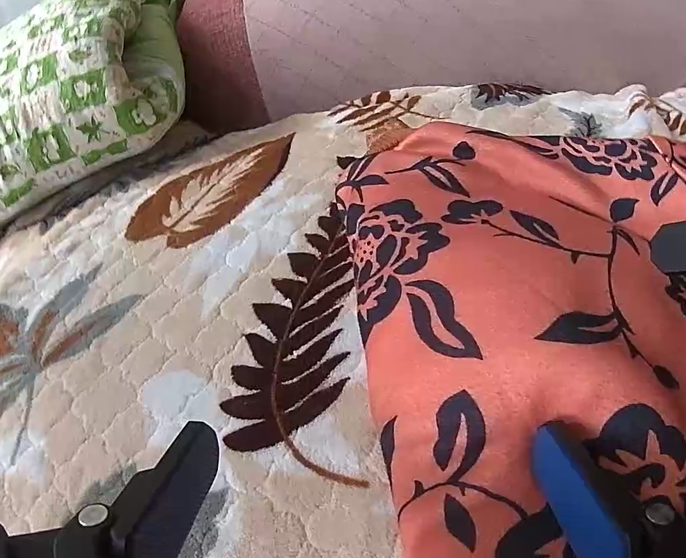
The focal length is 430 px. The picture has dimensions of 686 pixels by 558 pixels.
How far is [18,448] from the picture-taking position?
0.17 metres

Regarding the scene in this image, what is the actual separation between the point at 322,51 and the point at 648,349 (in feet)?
1.41

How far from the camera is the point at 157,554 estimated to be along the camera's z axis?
0.07 metres

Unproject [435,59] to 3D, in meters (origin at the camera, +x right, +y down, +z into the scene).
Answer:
(0.098, -0.246, 0.424)

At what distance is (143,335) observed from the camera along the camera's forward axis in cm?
22.2

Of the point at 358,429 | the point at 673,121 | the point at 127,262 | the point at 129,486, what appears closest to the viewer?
the point at 129,486

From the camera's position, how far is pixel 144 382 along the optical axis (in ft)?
0.65

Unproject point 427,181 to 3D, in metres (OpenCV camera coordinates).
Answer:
(0.038, -0.045, 0.191)

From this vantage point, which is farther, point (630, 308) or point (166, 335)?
point (166, 335)

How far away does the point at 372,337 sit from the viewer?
0.15 metres

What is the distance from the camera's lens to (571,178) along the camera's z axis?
7.45 inches

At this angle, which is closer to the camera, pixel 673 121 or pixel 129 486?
pixel 129 486

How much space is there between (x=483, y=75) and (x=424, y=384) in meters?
0.43

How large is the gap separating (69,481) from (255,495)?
9.8 cm

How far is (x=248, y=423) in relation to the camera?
174 mm

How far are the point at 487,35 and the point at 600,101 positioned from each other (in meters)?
0.15

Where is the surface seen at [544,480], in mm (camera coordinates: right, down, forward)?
(50, 50, 89)

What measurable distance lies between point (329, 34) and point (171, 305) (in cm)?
34.0

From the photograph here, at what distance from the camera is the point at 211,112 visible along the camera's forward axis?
0.46m

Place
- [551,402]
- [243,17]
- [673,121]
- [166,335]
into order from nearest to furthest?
[551,402], [166,335], [673,121], [243,17]

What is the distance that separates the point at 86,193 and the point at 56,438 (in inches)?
10.30

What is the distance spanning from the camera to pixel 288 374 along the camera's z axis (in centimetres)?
19.0

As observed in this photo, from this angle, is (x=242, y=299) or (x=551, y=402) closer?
(x=551, y=402)
